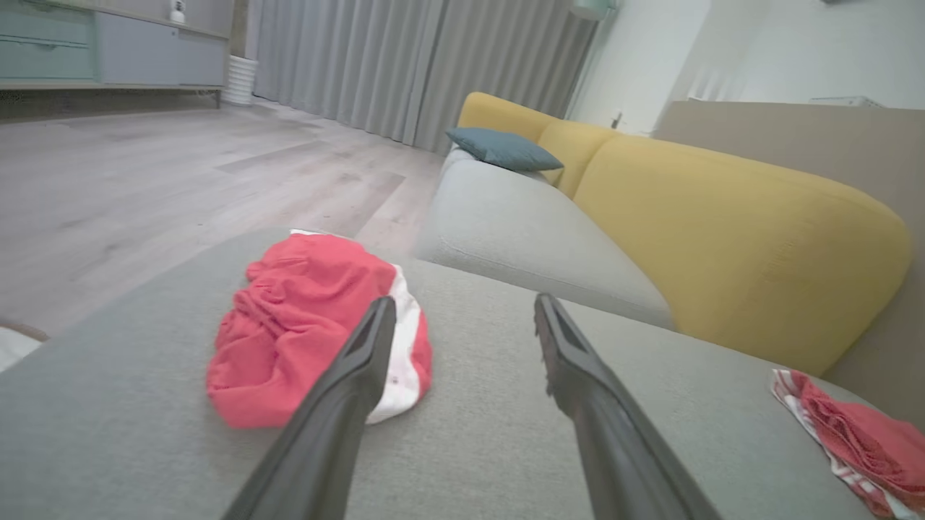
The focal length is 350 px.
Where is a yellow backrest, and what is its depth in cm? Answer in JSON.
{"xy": [772, 253], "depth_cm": 63.0}
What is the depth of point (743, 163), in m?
0.816
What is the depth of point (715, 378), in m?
0.425
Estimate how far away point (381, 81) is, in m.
3.432
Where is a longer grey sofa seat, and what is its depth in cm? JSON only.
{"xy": [120, 448], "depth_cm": 18.6}
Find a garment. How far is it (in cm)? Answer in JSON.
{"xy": [316, 276], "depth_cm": 29.3}
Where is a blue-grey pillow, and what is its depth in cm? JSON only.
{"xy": [499, 149], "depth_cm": 169.2}
